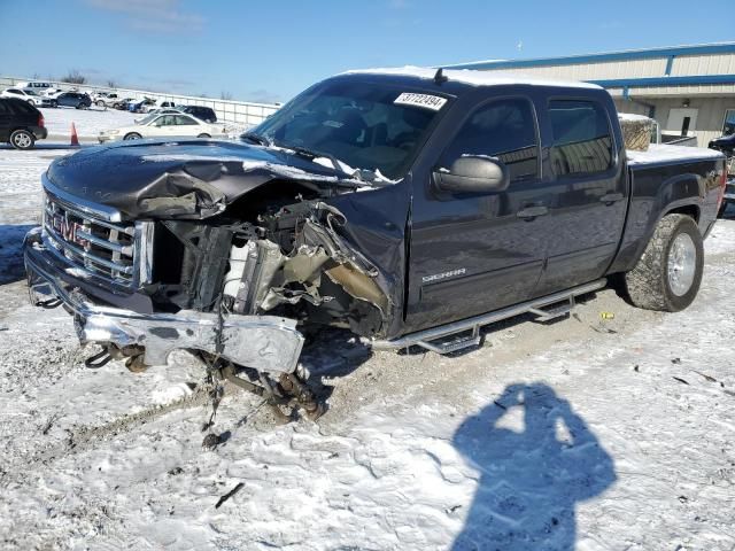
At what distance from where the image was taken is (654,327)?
5.30 metres

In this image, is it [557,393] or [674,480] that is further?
[557,393]

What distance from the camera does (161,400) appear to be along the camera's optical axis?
3.50 metres

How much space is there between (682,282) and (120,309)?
17.2ft

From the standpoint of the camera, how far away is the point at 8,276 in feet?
18.2

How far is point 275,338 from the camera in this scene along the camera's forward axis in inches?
112

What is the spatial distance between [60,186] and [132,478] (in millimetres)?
1593

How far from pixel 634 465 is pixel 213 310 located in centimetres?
244

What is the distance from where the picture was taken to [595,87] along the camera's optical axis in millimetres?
4832

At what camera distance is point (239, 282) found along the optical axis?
2.98 meters

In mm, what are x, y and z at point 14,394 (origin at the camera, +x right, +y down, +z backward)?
(-2130, 717, -3463)

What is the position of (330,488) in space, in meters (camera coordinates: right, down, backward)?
(-0.18, 1.04, -2.81)

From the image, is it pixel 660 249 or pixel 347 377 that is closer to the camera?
pixel 347 377

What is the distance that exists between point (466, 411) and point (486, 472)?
0.64 meters

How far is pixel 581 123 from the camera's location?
451 centimetres

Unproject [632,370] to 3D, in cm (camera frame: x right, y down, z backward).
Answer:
(202, 72, -438)

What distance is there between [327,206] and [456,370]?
6.09ft

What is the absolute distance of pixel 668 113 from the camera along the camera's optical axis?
72.3ft

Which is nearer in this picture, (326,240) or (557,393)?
(326,240)

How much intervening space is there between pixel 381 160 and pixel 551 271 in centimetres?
169

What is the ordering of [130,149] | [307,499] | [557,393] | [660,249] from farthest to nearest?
1. [660,249]
2. [557,393]
3. [130,149]
4. [307,499]

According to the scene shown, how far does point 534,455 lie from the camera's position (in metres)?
3.20

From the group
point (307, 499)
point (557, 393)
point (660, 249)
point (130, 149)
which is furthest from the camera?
point (660, 249)
